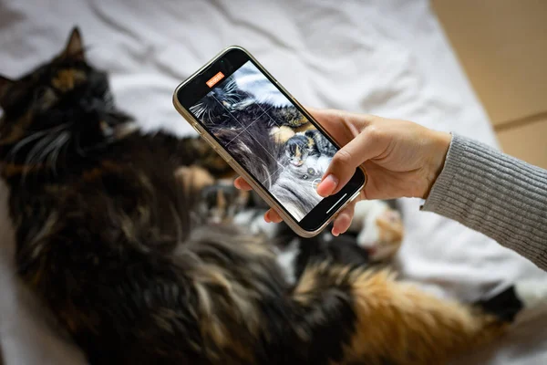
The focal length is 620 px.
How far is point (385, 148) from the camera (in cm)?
43.7
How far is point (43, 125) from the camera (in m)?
0.562
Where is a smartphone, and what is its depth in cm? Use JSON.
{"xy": [264, 137], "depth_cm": 43.4}
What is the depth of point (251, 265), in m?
0.517
